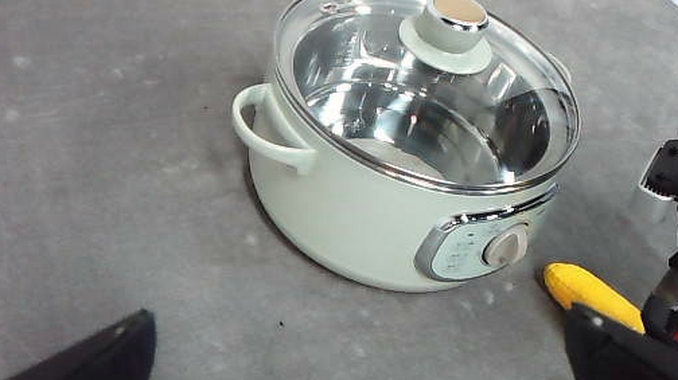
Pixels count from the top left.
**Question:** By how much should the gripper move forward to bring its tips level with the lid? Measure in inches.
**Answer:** ~17.3 inches

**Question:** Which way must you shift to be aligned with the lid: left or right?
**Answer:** right

